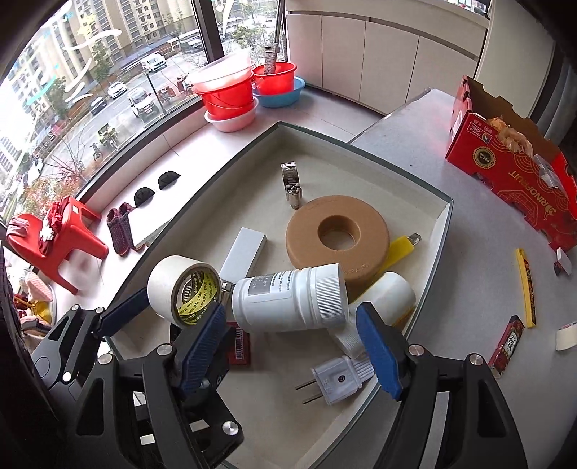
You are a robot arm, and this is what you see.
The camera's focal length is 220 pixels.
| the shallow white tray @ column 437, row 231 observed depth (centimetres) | 17 |
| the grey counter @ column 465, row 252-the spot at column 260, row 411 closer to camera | spot at column 260, row 411 |
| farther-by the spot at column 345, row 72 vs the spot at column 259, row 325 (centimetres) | 85 |
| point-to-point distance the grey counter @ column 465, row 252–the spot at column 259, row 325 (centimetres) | 21 |
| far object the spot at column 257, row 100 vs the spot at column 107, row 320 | spot at column 257, row 100 |
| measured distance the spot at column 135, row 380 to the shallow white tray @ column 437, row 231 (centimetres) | 24 |
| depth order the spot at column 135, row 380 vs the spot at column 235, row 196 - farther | spot at column 235, row 196 |
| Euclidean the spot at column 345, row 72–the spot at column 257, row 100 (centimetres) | 56 |
